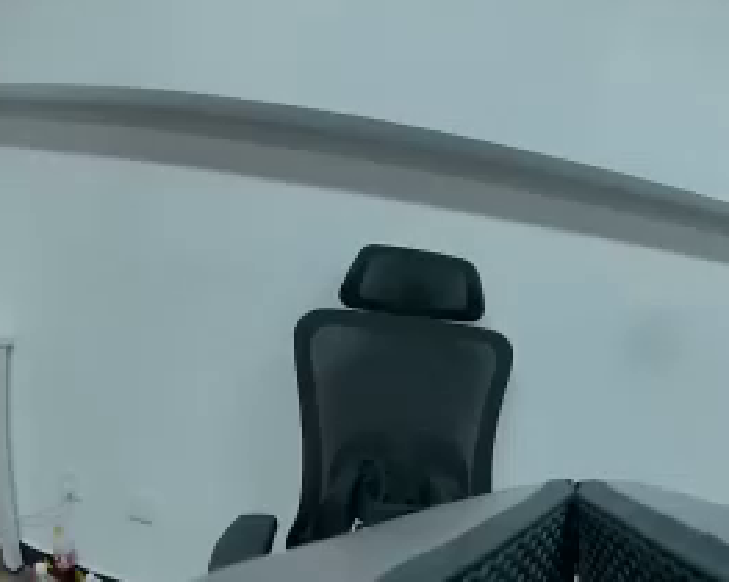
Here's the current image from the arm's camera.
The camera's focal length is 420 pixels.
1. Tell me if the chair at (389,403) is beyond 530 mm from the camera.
Yep
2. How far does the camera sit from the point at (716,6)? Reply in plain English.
Its depth is about 887 mm.
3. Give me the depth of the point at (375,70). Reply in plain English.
Approximately 1006 mm.
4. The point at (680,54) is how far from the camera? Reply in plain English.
About 897 mm from the camera.
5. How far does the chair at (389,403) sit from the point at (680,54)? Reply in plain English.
It comes to 1305 mm.
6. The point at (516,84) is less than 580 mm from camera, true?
Nope
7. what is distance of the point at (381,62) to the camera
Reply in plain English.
I'd estimate 1005 mm.
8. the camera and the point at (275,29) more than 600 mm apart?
Yep
